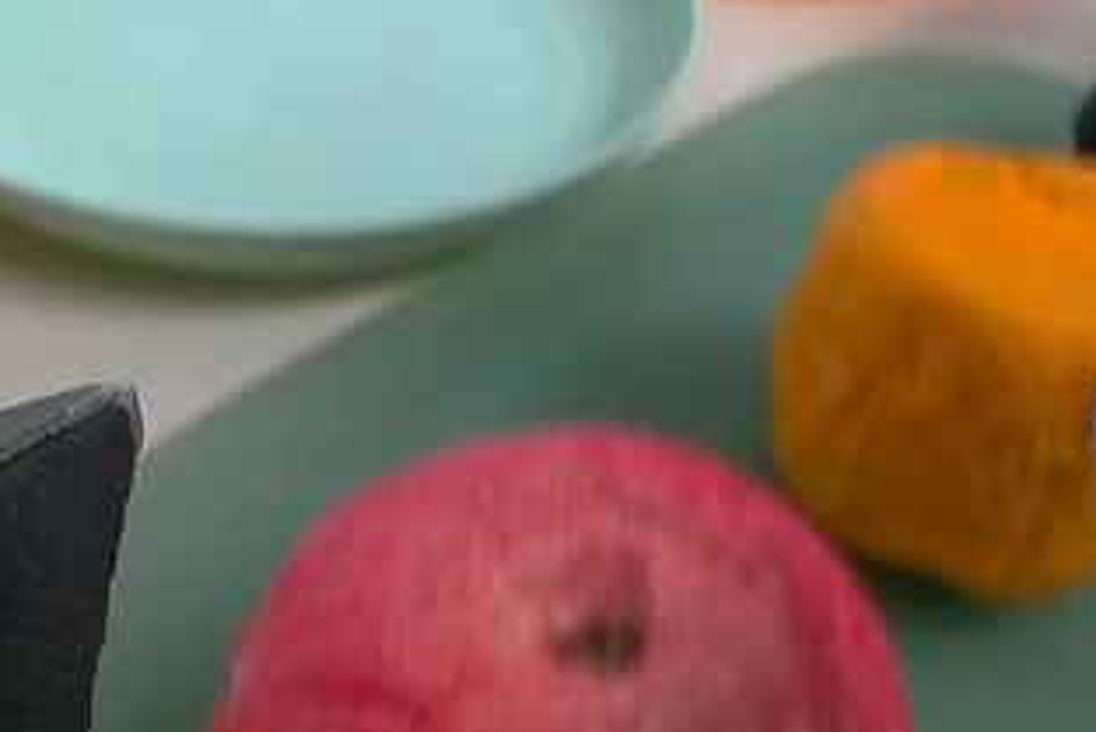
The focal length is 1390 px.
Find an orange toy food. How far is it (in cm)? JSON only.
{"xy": [978, 288], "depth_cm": 18.8}
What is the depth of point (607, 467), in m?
0.14
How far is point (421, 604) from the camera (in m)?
0.13
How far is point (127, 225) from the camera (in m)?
0.23
